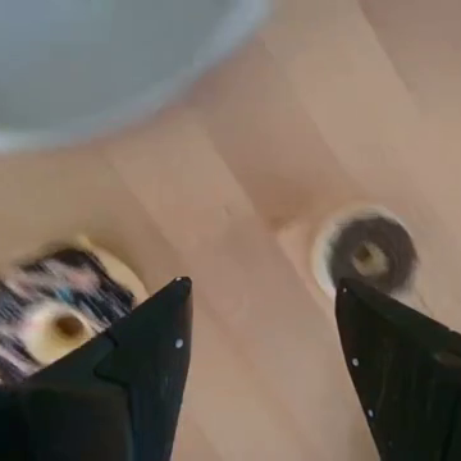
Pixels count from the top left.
If the camera image were flipped horizontally, on which side of the small dark-iced mini donut near (x=369, y=254) would the brown sprinkled donut near (x=55, y=314) appear, left or right? -> right
Would it be false to say the small dark-iced mini donut near (x=369, y=254) is to the left of the brown sprinkled donut near (x=55, y=314) from the camera's view? -> yes
